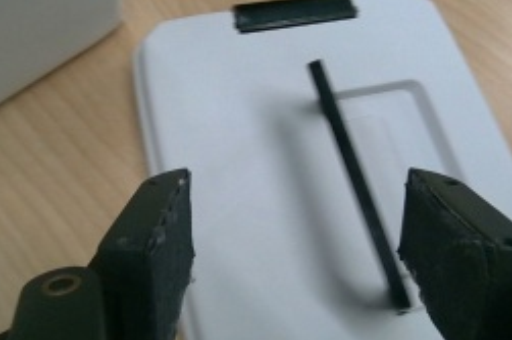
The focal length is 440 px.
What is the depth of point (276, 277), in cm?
18.7
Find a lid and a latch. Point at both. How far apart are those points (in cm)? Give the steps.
Lid: at (278, 198), depth ≈ 20.0 cm
Latch: at (294, 13), depth ≈ 24.0 cm
Offset in the image plane ≈ 10.0 cm
Depth offset = 24.0 − 20.0 = 4.0 cm
Straight-line distance = √(offset in the image plane² + depth offset²) = √(10.0² + 4.0²) = 10.8 cm
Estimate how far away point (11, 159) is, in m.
0.218
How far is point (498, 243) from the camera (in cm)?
7.1
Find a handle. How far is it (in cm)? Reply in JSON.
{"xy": [353, 167], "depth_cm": 16.8}
